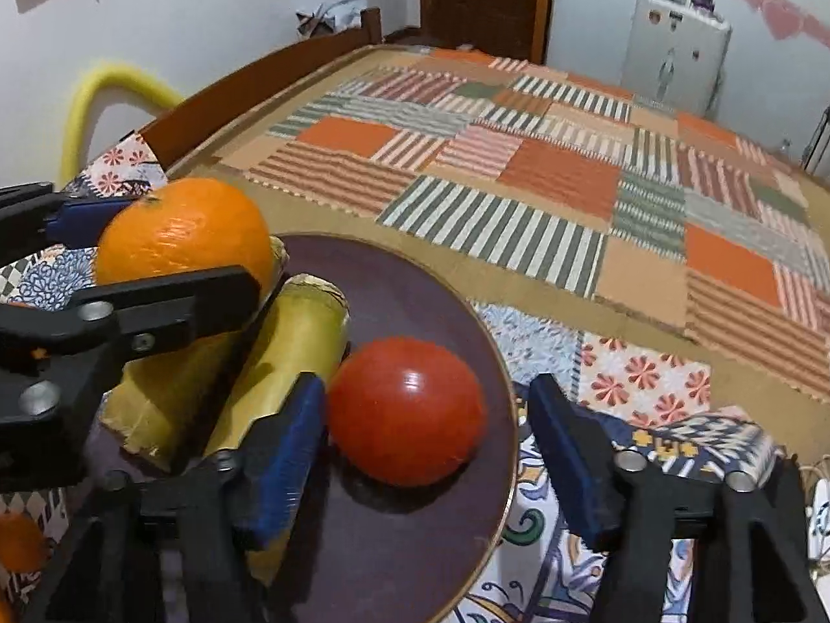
how wide the red tomato is (cm)? Use a full sentence. Answer: The physical width of the red tomato comes out to 4.8 centimetres.
How long would a straight line from the red tomato at pixel (406,409) to the plate at pixel (396,568) be (cm)? Tell me briefly. Answer: Straight-line distance, the red tomato to the plate: 5.6 centimetres.
Please tell me the depth of the plate as seen from the camera. (in cm) Use a full sentence. Answer: The plate lies at roughly 10.4 centimetres from the camera.
